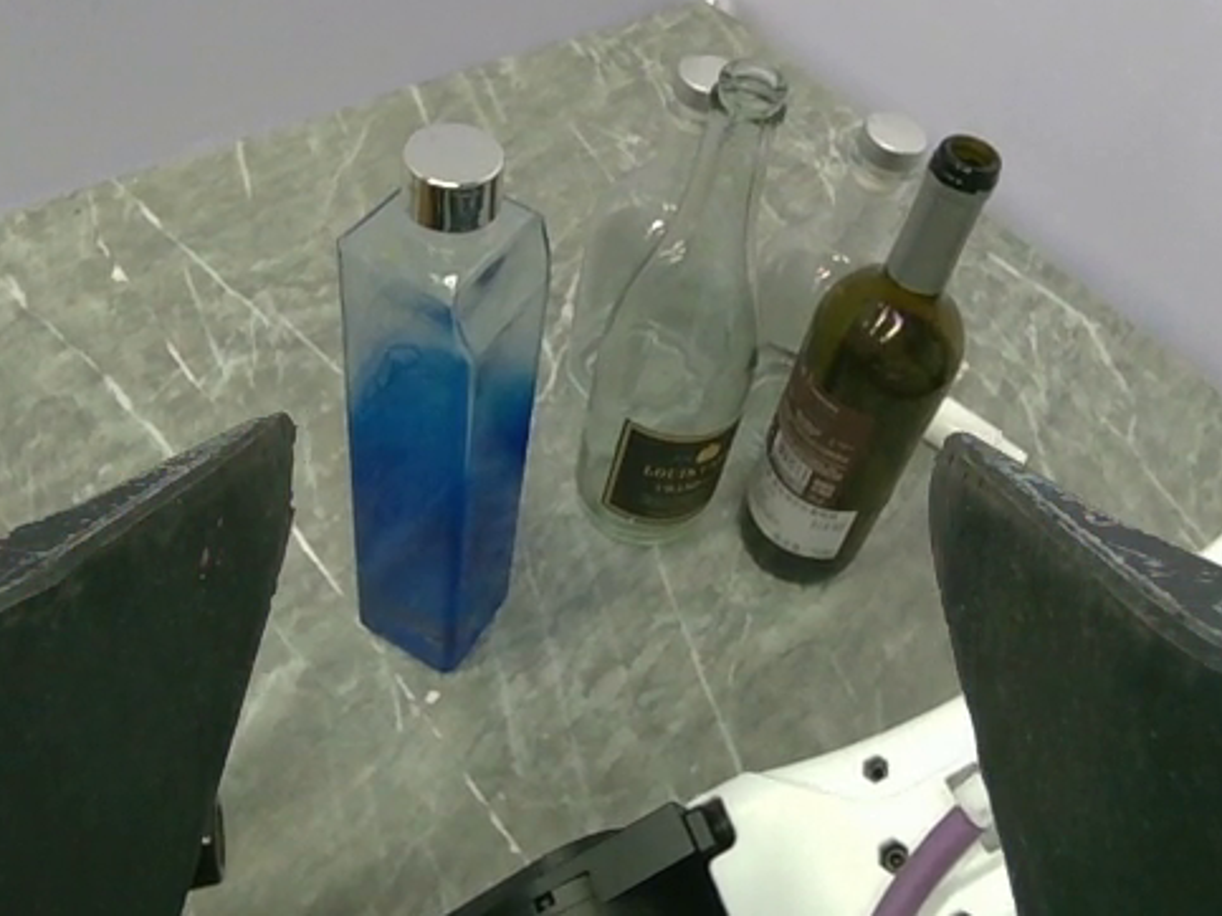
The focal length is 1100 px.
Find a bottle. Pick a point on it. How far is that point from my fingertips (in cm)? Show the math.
Where the fingertips would meet: pixel (610, 444), depth: about 14.9 cm
Bottle: pixel (446, 259), depth: about 37.0 cm
Forward = object depth - fingertip depth = 37.0 - 14.9 = 22.1 cm
Right of the fingertips: about -6.4 cm
Down from the fingertips: about -3.7 cm
Distance = sqrt(forward^2 + right^2 + down^2) = sqrt(22.1^2 + (-6.4)^2 + (-3.7)^2) = 23.3 cm
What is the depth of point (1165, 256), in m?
0.844
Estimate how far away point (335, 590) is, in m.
0.584
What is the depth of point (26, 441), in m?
0.614
